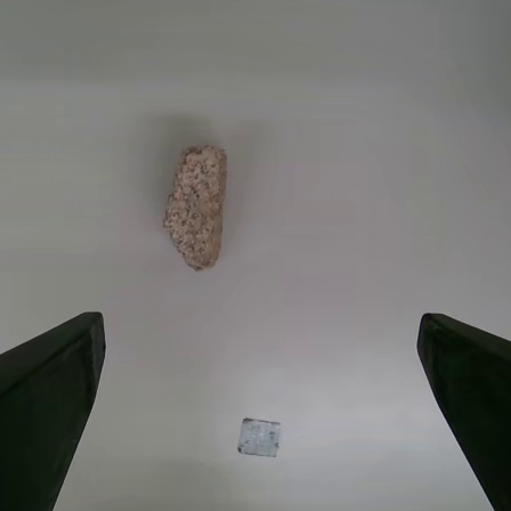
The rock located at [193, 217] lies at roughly 0.231m from the camera.
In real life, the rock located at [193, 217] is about 0.062m long.
